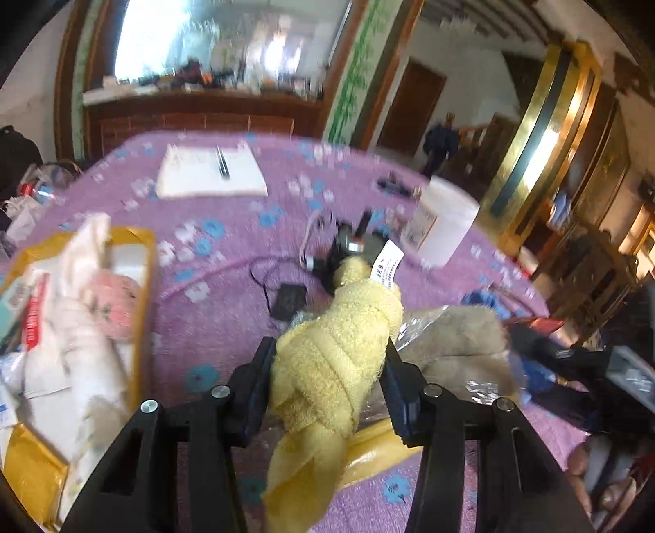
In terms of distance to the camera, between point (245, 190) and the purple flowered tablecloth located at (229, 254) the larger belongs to point (245, 190).
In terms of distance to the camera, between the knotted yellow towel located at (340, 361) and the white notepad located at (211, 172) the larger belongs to the white notepad.
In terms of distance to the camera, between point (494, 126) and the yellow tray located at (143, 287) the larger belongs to point (494, 126).
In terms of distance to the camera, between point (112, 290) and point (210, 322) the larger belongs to point (210, 322).
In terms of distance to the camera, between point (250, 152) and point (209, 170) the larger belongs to point (250, 152).
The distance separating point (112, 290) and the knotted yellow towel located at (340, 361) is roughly 171 millimeters.
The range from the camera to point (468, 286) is 341 millimeters.
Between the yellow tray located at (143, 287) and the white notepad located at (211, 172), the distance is 293 millimeters.
